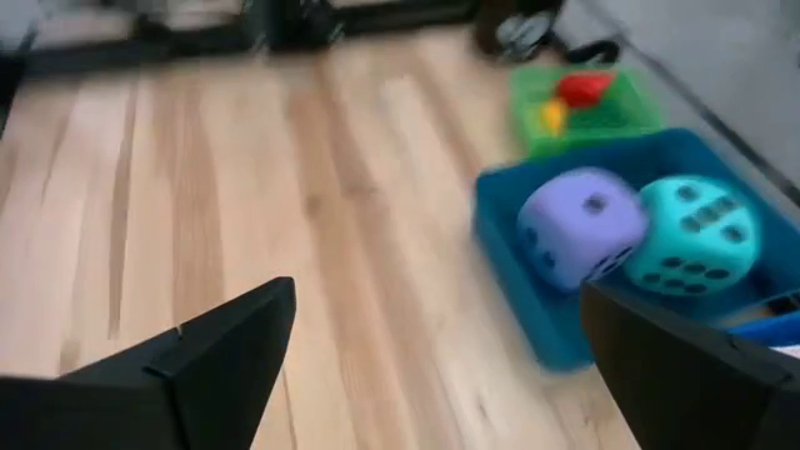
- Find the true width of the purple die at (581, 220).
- 0.104 meters
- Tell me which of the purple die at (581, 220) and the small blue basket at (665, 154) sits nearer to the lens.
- The purple die
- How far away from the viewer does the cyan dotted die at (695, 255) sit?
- 0.326 meters
